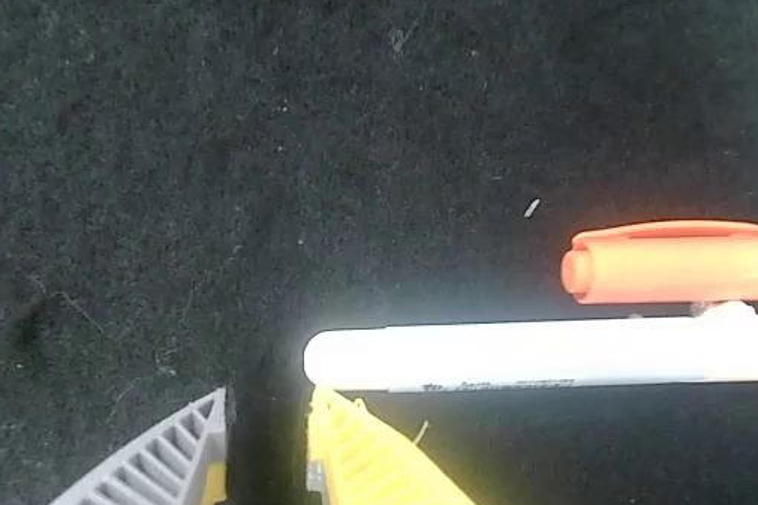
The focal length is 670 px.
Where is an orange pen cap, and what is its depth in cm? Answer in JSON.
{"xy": [680, 264], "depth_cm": 12.9}
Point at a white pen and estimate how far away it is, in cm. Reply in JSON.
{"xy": [546, 354], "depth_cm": 14.4}
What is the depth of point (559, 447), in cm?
15.3
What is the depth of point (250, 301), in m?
0.166
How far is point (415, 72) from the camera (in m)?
0.177
